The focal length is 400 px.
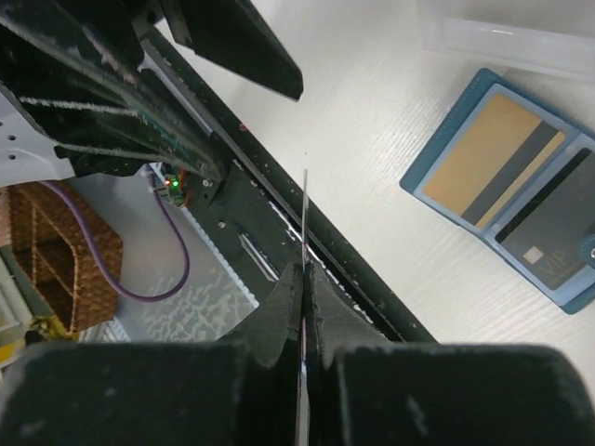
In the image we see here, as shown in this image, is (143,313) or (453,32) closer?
(453,32)

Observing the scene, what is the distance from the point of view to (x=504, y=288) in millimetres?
309

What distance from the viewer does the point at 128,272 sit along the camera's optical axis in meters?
0.686

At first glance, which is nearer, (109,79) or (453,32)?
(109,79)

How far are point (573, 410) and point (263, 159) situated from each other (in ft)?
1.400

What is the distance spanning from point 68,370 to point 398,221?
339mm

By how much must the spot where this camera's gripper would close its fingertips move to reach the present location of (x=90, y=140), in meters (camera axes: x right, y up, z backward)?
(-0.085, 0.050, -0.013)

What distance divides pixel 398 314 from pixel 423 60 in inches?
8.82

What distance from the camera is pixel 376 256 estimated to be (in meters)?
0.377

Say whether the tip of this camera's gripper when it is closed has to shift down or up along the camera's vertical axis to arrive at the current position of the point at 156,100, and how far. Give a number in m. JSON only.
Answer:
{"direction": "up", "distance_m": 0.058}

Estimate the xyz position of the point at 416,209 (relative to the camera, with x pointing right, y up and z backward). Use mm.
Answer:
(102, 11, -341)

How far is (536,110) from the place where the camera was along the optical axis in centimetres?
25.4

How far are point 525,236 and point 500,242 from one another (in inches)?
0.70

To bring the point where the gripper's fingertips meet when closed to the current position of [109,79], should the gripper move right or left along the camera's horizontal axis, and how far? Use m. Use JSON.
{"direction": "left", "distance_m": 0.061}

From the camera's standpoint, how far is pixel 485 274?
1.035 feet

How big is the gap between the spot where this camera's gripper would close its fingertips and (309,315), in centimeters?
5.4

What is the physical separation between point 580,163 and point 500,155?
47 millimetres

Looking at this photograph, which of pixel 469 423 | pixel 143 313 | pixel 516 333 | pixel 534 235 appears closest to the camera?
pixel 469 423

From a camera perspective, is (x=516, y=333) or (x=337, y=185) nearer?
(x=516, y=333)

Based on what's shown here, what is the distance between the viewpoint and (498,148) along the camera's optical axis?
0.271 metres

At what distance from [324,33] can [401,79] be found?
87 mm

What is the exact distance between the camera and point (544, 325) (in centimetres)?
29.5

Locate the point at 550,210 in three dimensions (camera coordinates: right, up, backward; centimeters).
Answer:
(17.2, 0.9, -26.6)

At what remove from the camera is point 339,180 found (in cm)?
38.5

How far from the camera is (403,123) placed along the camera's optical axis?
0.332 metres

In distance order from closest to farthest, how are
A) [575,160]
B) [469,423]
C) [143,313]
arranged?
[469,423] → [575,160] → [143,313]

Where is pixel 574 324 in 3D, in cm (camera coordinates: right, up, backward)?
(20.0, -7.4, -28.3)
